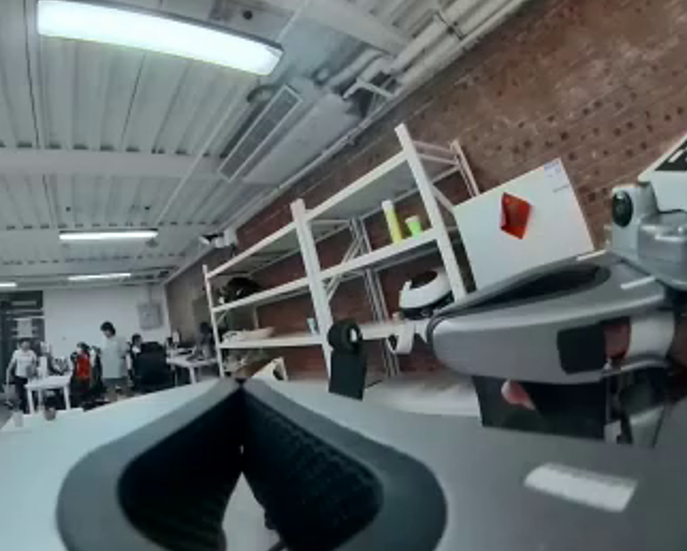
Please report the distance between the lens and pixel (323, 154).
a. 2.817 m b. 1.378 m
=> a
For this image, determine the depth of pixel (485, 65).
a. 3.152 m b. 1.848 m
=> b
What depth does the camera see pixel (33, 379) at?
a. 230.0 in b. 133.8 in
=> b
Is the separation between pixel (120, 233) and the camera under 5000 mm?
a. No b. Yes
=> b
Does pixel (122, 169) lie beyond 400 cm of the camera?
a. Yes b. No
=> b
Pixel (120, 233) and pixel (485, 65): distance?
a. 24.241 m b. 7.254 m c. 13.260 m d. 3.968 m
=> d
